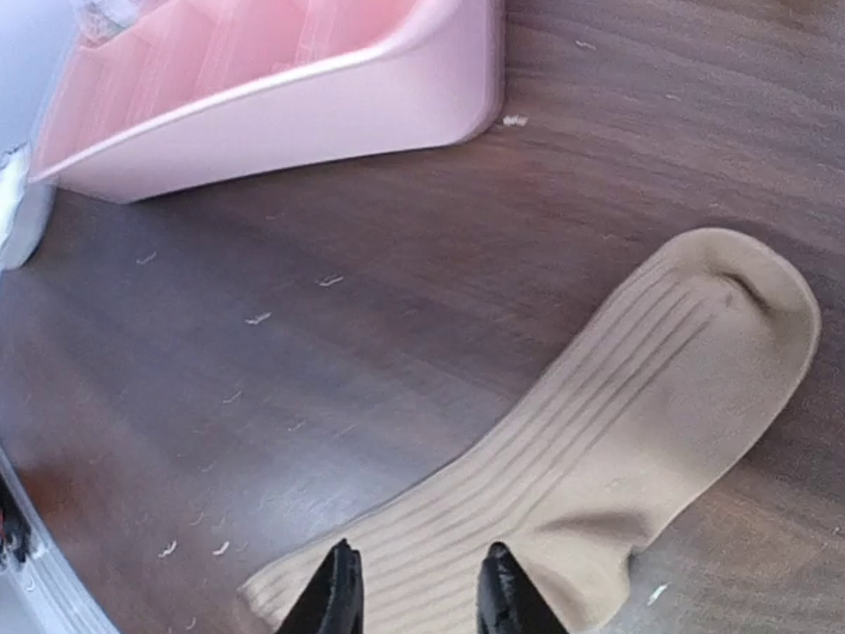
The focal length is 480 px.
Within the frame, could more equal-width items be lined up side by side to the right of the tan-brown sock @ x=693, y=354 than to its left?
No.

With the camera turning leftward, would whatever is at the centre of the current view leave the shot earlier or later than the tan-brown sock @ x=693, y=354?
Later.

